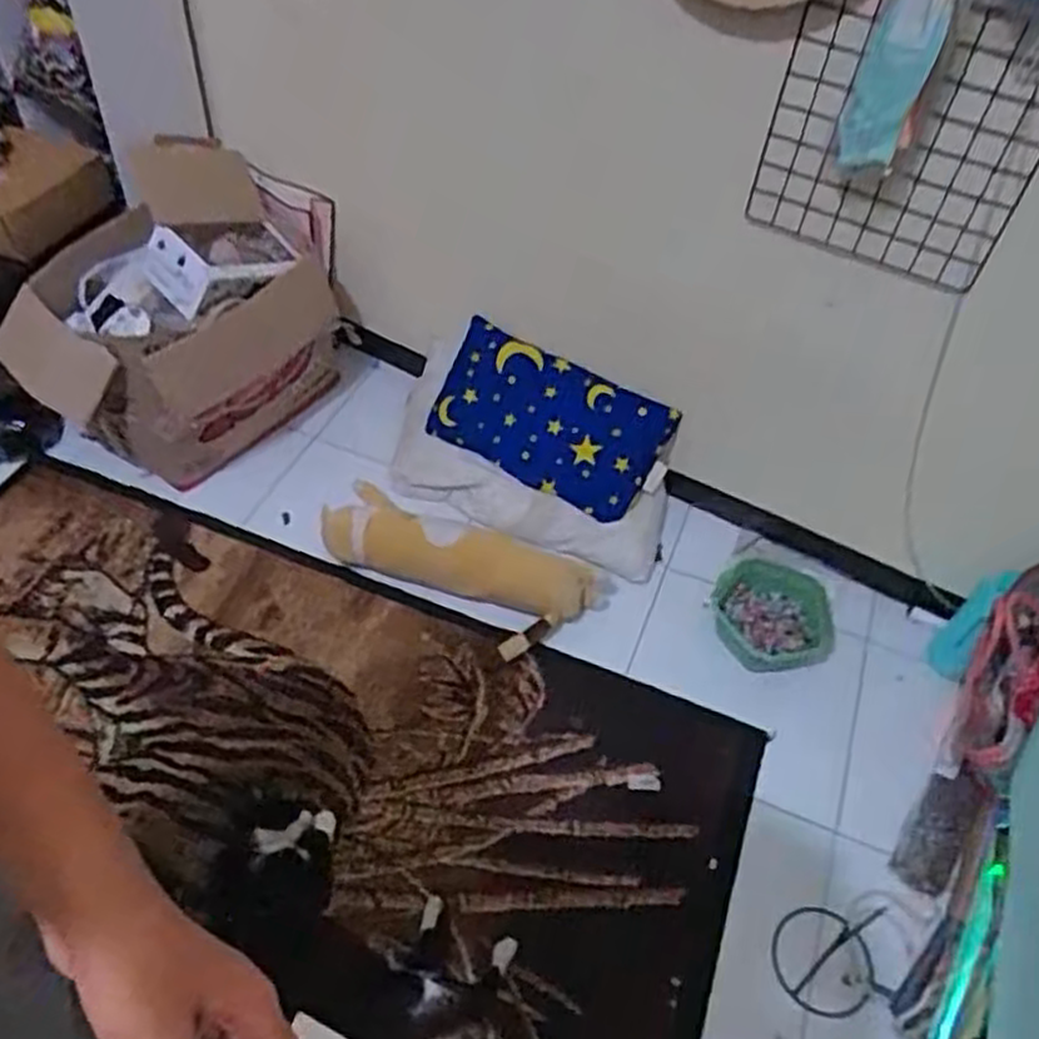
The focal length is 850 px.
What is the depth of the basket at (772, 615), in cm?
154.8
